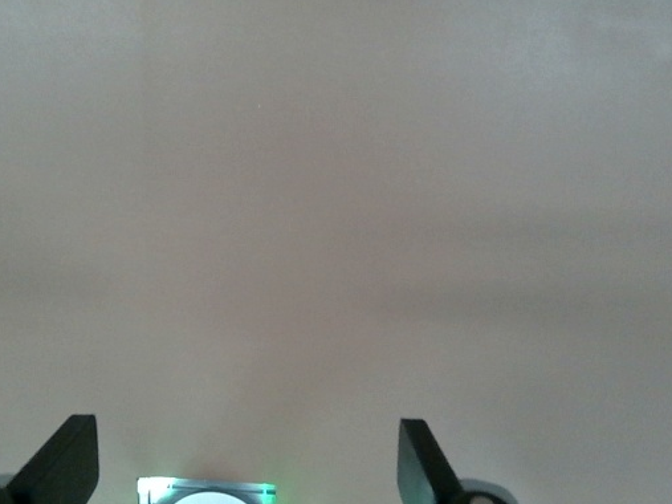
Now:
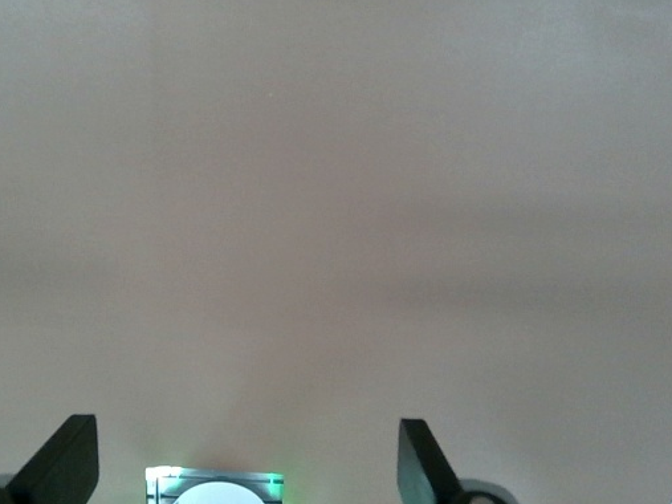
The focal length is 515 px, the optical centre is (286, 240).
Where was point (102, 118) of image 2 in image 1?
[94, 130]
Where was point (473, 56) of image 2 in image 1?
[459, 67]
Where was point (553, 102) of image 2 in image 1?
[539, 112]
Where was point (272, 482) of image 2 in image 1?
[265, 492]
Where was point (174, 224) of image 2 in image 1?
[165, 234]
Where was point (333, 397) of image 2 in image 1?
[324, 406]
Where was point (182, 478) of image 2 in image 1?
[174, 488]
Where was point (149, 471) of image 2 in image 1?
[141, 482]
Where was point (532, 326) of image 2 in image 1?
[523, 336]
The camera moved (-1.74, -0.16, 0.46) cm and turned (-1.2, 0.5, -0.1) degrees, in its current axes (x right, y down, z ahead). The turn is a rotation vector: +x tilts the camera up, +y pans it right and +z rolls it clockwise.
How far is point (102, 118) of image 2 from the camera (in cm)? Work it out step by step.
In image 1: (94, 130)
Lens distortion: small
Corrected for the turn = (94, 130) rotated by (1.2, -0.5, 0.1) degrees = (88, 118)
Disparity in x = 88 - 102 = -14 px
Pixels from centre = 88 - 286 = -198 px
Depth = (focal length * move right - pixels from centre * move ahead) / disparity = (515 * (-1.74) - (-198) * 0.46) / (-14) = (-896.1 - (-91.08)) / (-14) = -805.02 / (-14) = 57.5 cm
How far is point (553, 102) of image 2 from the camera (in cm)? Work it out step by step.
In image 1: (539, 112)
Lens distortion: small
Corrected for the turn = (539, 112) rotated by (1.2, -0.5, 0.1) degrees = (535, 101)
Disparity in x = 535 - 553 = -18 px
Pixels from centre = 535 - 286 = 249 px
Depth = (focal length * move right - pixels from centre * move ahead) / disparity = (515 * (-1.74) - 249 * 0.46) / (-18) = (-896.1 - 114.54) / (-18) = -1010.64 / (-18) = 56.1 cm
